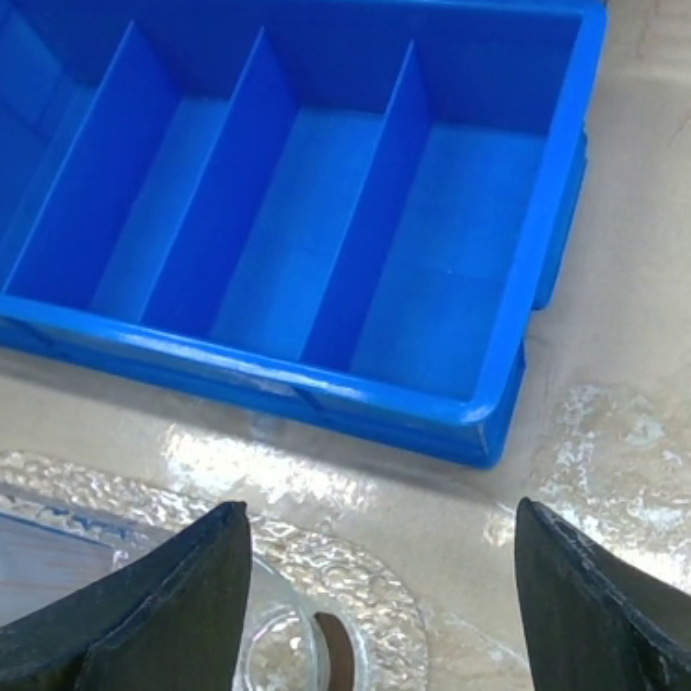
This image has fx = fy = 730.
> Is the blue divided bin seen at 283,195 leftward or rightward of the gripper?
left
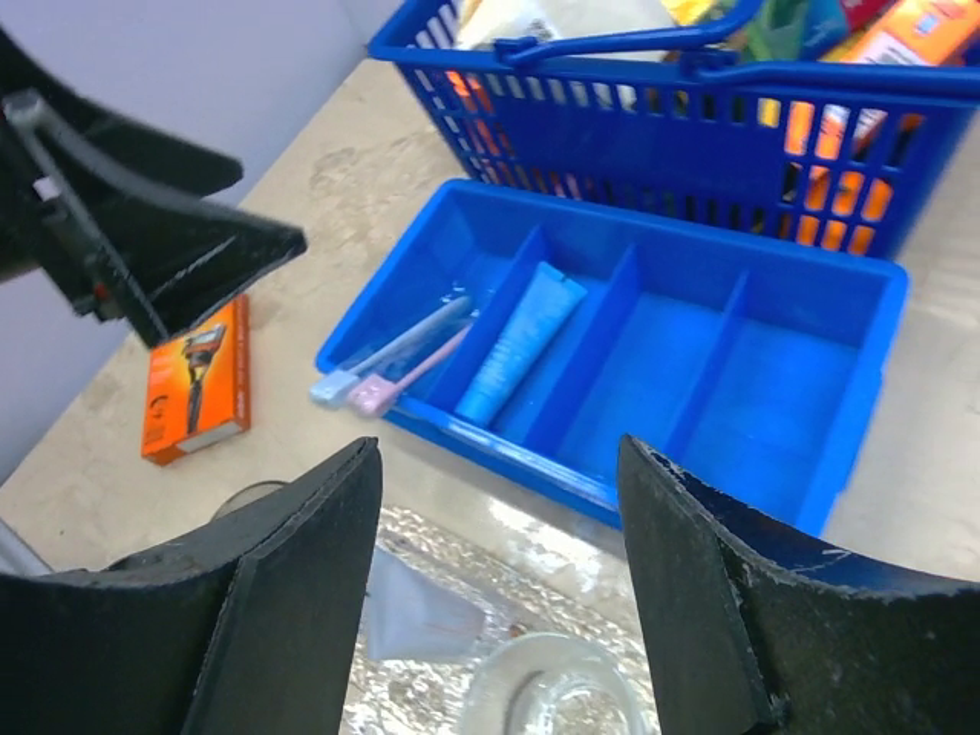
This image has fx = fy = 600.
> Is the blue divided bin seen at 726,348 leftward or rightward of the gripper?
right
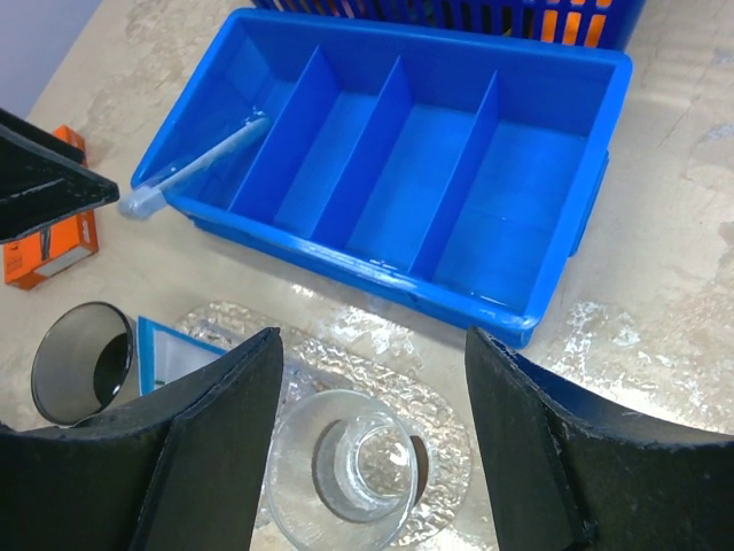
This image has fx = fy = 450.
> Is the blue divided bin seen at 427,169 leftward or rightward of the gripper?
right
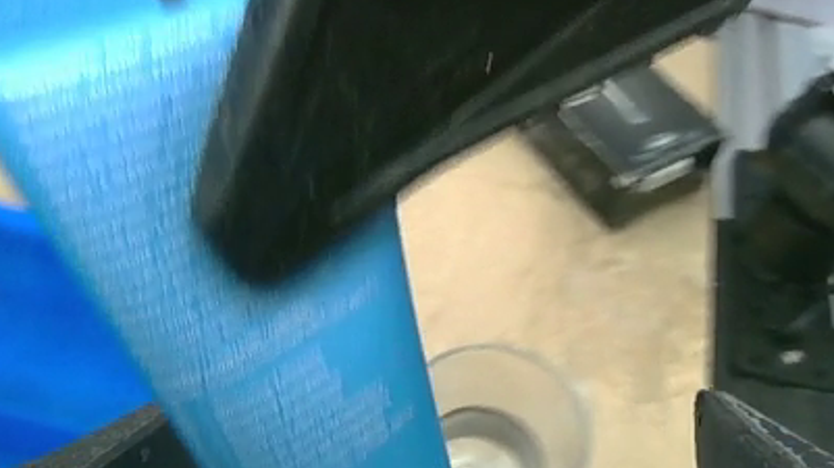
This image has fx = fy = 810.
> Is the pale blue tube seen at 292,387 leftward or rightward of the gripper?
left
